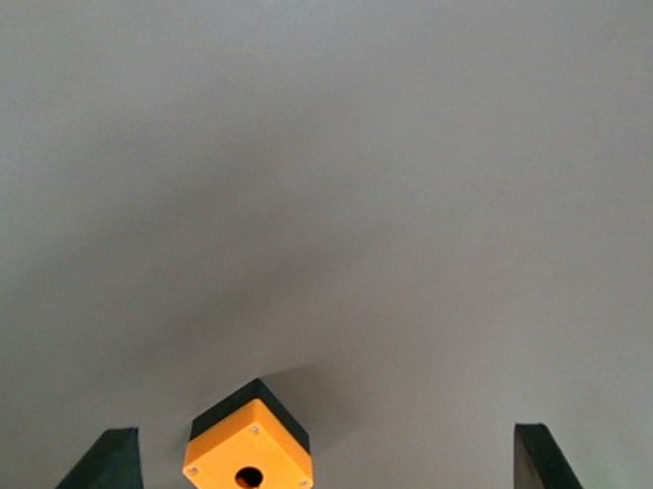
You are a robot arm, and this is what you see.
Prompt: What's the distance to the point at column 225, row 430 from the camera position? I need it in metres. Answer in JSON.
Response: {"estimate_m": 0.505}

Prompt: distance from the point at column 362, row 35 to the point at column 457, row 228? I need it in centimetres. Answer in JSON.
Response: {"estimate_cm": 17.2}

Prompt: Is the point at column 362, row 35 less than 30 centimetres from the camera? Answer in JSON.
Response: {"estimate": false}

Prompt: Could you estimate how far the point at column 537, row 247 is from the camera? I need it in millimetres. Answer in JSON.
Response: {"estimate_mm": 524}

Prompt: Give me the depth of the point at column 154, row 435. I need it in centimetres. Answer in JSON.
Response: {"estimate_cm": 55.9}

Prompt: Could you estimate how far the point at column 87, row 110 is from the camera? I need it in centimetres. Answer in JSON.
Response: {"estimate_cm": 46.1}

